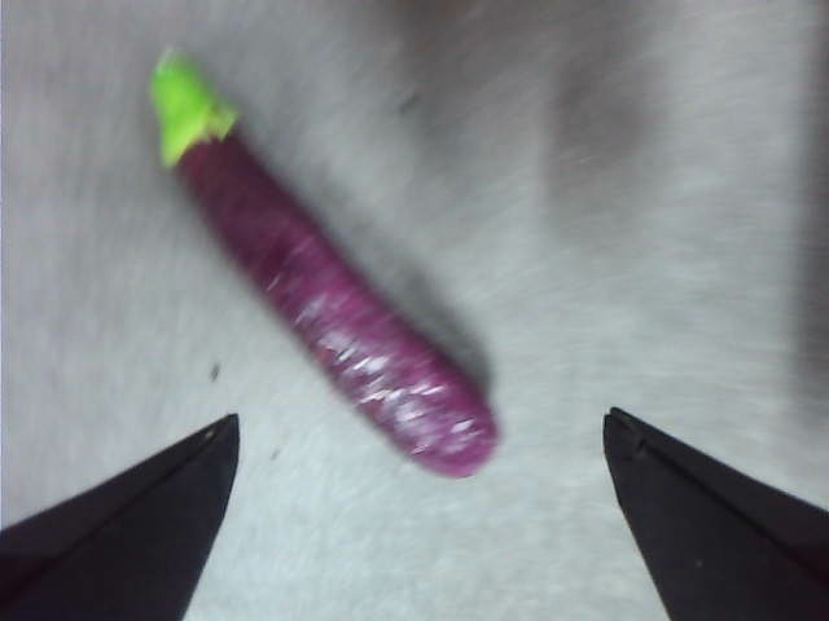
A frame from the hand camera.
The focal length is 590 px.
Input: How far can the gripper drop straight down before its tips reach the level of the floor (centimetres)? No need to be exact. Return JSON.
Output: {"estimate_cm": 10}
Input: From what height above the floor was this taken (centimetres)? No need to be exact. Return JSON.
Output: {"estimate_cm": 22}
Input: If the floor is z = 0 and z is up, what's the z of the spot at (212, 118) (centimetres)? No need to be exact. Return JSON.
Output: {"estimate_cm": 2}
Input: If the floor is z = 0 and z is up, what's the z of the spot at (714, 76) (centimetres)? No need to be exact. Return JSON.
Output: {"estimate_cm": 0}
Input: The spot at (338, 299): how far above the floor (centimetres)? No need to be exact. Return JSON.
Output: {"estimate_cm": 4}
